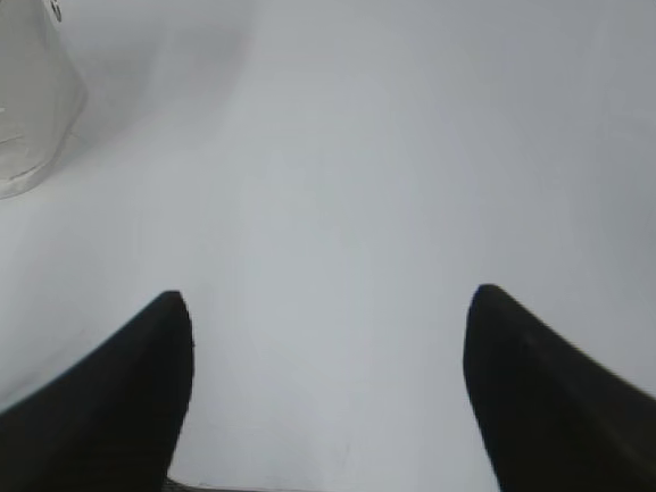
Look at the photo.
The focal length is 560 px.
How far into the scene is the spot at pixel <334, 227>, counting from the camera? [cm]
40.5
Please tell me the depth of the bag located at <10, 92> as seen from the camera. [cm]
37.3
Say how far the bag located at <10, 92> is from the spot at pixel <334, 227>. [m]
0.236
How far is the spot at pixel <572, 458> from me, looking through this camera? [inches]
3.0
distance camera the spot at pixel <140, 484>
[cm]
9.4
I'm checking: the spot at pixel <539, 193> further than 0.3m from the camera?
Yes
